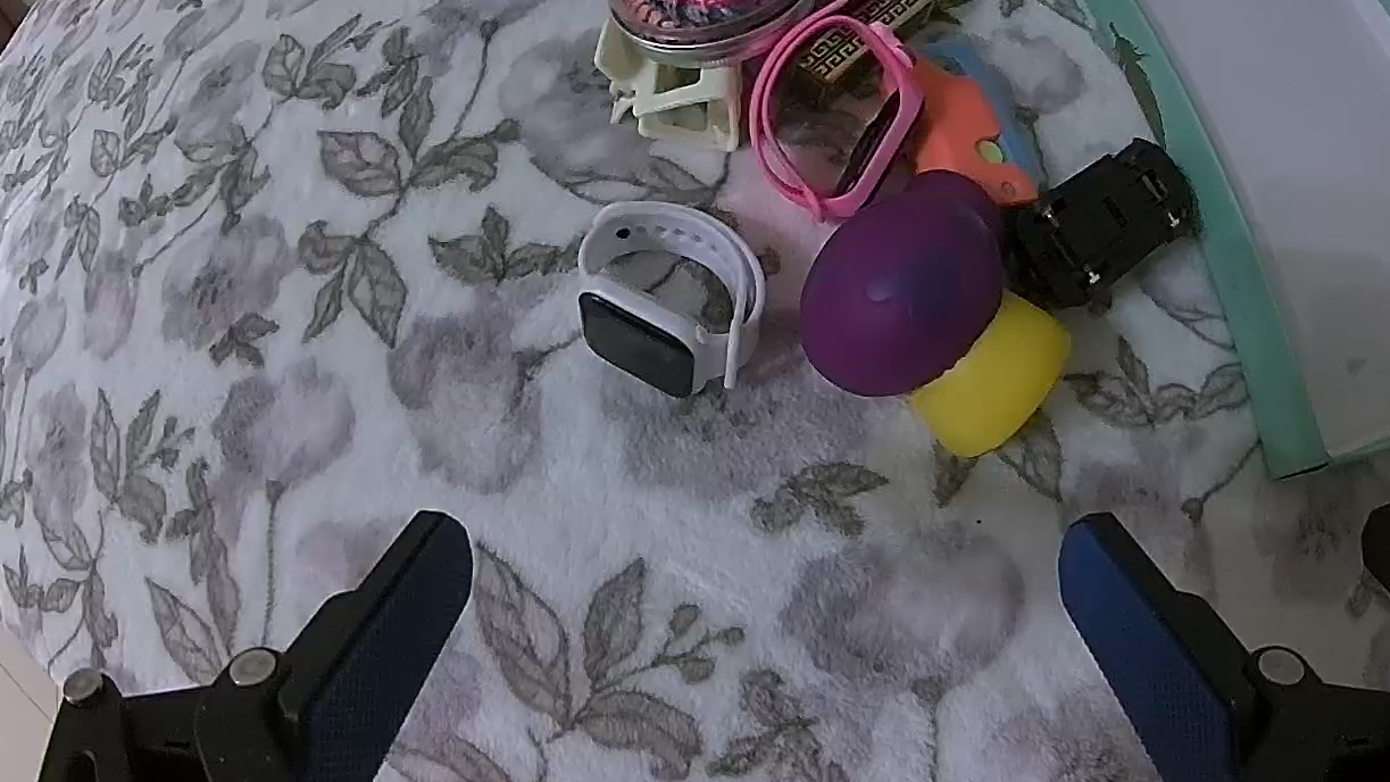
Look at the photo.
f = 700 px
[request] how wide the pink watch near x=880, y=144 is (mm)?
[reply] 49 mm
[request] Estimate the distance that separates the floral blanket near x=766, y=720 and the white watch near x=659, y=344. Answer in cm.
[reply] 10.7 cm
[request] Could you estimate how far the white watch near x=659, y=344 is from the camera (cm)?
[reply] 18.0 cm
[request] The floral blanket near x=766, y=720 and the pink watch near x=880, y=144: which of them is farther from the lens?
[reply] the pink watch
